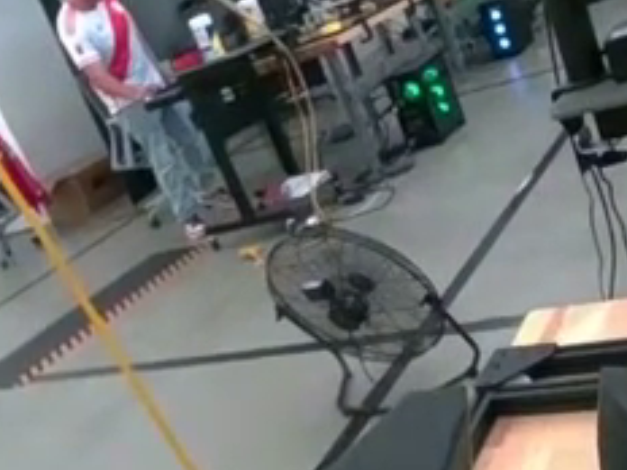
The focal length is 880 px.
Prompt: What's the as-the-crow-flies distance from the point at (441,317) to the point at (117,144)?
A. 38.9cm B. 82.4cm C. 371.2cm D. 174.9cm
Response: C

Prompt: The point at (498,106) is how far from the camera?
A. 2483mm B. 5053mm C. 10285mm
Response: B

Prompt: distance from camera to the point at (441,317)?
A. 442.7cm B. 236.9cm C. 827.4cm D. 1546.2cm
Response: B

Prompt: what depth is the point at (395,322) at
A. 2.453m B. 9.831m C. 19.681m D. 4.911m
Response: A

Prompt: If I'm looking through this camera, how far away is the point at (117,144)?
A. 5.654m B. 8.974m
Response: A

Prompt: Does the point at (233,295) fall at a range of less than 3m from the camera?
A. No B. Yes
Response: A

